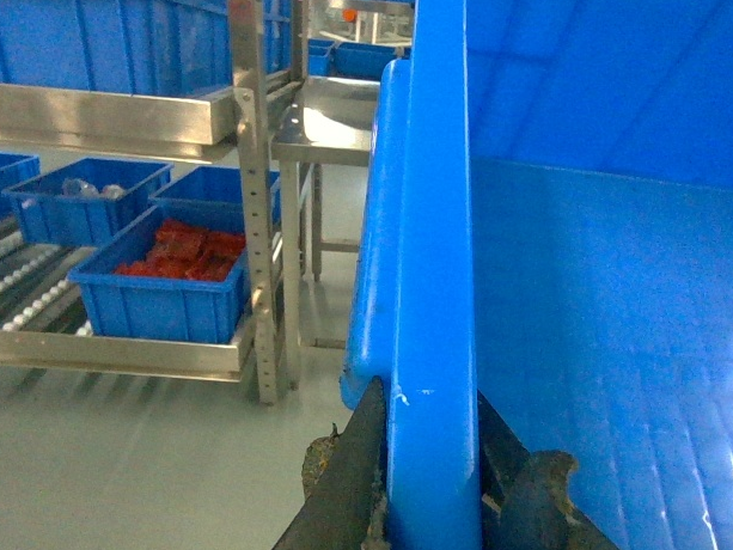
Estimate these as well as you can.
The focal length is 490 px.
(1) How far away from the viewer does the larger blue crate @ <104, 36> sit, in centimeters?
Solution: 73.2
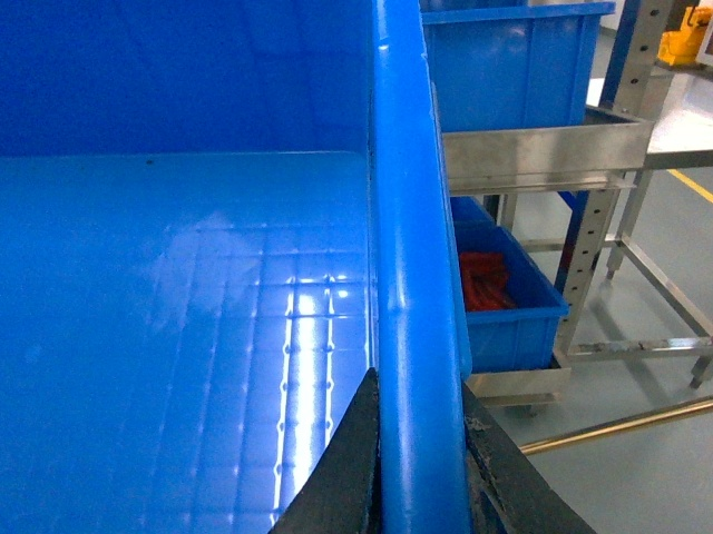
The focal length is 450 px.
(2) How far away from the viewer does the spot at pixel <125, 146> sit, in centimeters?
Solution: 31.8
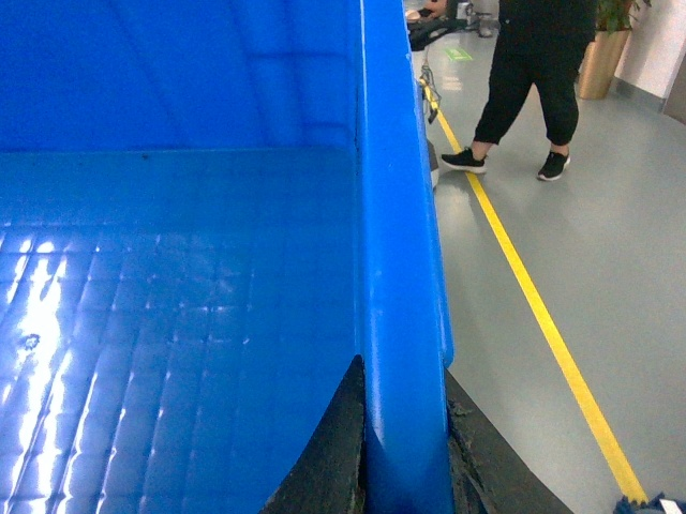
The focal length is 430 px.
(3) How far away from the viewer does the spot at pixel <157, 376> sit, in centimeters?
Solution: 24.2
